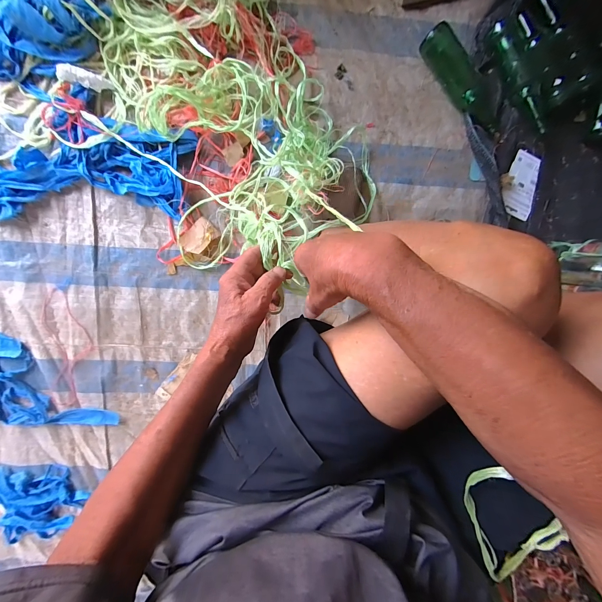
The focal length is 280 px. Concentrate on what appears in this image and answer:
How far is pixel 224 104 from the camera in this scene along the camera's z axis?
2.196 feet

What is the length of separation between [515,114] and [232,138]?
0.750 meters

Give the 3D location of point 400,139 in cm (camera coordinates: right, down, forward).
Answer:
(26.0, -42.3, 73.7)

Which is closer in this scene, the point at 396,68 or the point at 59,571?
the point at 59,571

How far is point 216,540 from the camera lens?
0.258m

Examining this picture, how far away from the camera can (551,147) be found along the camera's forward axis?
0.776 meters

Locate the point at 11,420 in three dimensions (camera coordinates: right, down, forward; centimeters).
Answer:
(-75.1, 30.9, 72.9)

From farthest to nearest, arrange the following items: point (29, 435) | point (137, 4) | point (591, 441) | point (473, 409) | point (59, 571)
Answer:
1. point (29, 435)
2. point (137, 4)
3. point (59, 571)
4. point (473, 409)
5. point (591, 441)

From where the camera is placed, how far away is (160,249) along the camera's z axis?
698 mm

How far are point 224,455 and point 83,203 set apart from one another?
0.720 metres

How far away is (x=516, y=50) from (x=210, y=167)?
826mm

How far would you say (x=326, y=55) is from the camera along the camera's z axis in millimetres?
700

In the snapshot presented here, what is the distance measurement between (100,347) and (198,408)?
1.897ft

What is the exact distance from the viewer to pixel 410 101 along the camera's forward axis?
0.726 m

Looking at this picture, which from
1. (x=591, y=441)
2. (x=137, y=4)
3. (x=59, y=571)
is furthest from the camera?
(x=137, y=4)

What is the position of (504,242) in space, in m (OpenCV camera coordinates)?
(0.178, -0.051, 0.246)

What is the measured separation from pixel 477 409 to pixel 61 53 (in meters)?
1.041

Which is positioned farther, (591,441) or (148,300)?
(148,300)

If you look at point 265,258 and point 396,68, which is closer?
point 265,258

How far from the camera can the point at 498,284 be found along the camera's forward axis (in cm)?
22.8

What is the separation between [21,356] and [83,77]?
27.10 inches

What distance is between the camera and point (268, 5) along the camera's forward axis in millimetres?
668

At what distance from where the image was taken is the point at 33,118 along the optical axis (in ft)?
2.187
